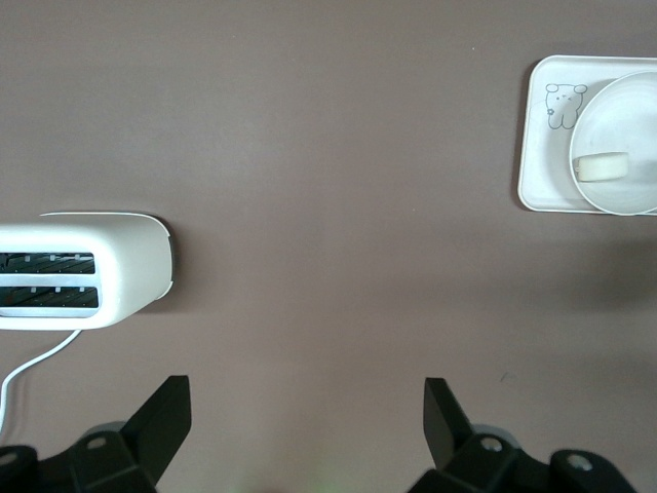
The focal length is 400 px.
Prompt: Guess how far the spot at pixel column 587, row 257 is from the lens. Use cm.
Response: 62.0

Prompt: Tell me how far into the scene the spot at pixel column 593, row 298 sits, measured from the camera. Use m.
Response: 0.631

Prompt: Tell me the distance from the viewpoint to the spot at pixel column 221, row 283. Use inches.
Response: 25.0

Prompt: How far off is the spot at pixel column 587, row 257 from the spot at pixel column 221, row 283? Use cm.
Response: 58.0

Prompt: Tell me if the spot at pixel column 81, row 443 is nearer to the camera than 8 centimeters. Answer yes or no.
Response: No.

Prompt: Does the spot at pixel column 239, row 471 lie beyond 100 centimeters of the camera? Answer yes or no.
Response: No.

